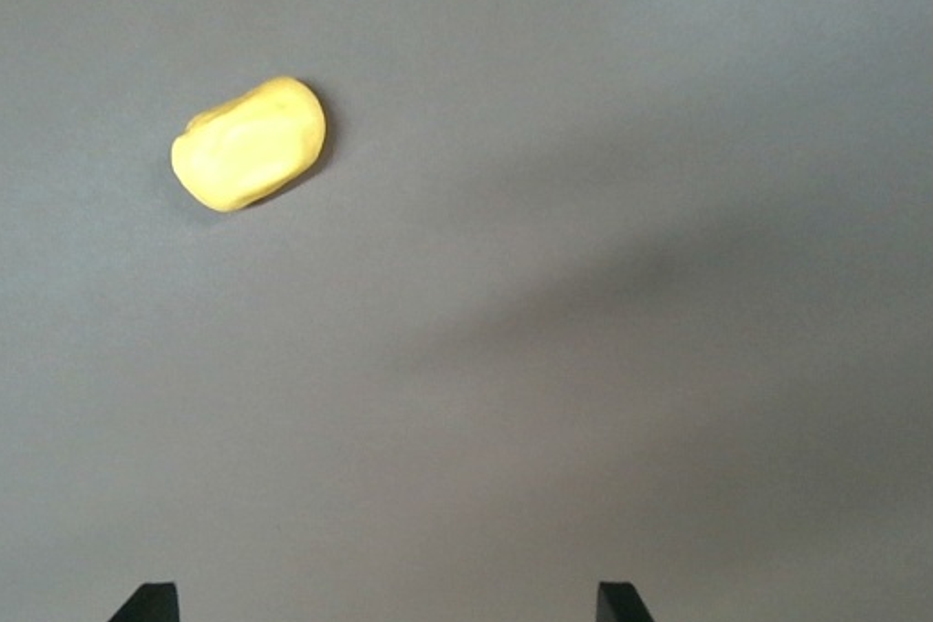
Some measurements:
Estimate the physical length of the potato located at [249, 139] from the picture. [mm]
94 mm
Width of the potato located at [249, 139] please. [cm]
5.7 cm
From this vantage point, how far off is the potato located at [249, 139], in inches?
16.0 in
